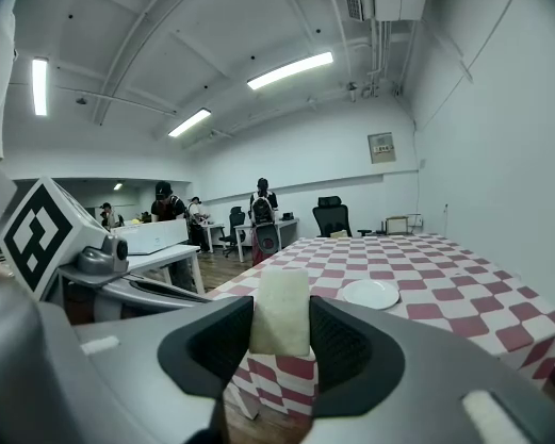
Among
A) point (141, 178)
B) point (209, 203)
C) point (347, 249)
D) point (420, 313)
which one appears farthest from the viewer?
point (209, 203)

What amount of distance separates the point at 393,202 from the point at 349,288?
2814mm

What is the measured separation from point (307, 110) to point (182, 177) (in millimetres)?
3788

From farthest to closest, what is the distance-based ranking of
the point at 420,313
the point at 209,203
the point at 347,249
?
the point at 209,203
the point at 347,249
the point at 420,313

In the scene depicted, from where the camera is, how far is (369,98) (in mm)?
2360

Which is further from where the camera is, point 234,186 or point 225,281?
point 234,186

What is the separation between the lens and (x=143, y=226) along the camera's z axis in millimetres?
1120

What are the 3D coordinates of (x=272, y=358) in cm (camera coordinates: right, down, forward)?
(-1.4, 29.7, 29.2)

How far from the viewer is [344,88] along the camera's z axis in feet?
7.164

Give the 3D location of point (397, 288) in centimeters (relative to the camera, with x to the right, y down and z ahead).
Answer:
(34.9, 19.4, 38.4)

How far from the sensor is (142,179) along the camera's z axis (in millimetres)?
3348

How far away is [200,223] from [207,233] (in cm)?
40.2

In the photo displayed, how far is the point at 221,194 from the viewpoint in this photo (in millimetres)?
4253

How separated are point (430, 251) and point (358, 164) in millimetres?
2540

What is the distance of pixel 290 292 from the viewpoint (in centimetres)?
10.1

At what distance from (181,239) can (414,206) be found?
11.549ft

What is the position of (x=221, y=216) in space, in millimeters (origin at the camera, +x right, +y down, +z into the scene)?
(-1587, -149, 4420)

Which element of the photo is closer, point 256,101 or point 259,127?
point 256,101

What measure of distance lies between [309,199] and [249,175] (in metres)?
1.550

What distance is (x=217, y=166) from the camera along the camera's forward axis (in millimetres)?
4180

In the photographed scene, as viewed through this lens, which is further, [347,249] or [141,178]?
[141,178]

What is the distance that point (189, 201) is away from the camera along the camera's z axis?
486.2 centimetres

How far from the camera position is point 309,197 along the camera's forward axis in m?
3.252
